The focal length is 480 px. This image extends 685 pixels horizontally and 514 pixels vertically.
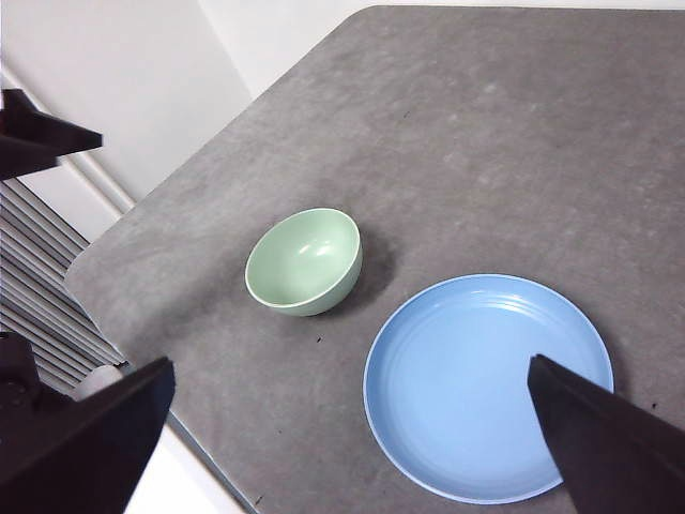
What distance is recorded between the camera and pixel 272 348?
20.46 inches

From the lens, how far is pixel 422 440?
400 mm

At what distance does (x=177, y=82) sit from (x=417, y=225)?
1066mm

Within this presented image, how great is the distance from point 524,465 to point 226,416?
0.283 m

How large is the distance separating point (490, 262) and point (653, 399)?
0.184m

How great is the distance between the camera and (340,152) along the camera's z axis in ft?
2.304

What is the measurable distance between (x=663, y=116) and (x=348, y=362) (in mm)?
436

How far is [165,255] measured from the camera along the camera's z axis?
0.692m

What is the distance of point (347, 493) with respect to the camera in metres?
0.400

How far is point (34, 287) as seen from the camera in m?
1.360

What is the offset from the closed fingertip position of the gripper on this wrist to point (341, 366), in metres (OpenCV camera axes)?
(-0.010, 0.080, 0.352)

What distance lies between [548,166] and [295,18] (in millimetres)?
780

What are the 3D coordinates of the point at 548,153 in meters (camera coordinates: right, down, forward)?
(0.227, -0.118, 0.558)

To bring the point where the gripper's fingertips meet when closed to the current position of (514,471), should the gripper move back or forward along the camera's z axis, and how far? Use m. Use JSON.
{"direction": "forward", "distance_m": 0.242}

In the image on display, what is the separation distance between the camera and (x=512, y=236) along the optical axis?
1.652 feet

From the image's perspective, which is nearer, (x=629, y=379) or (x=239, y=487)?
(x=629, y=379)

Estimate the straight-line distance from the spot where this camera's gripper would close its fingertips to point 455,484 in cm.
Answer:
29.8

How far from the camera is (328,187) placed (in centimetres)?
66.2

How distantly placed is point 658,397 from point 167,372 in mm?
378

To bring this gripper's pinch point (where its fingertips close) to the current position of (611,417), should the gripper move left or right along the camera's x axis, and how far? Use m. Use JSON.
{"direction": "right", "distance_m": 0.047}

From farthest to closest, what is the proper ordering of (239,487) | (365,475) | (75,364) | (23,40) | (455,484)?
(75,364), (23,40), (239,487), (365,475), (455,484)

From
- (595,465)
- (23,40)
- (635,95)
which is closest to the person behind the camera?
(595,465)

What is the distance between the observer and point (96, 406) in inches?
3.73

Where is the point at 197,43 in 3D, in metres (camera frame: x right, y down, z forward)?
(-0.418, -0.578, 1.320)

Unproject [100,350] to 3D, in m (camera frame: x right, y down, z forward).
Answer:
(-0.805, 0.306, 1.557)

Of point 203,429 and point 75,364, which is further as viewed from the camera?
point 75,364

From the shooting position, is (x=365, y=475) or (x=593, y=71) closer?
(x=365, y=475)
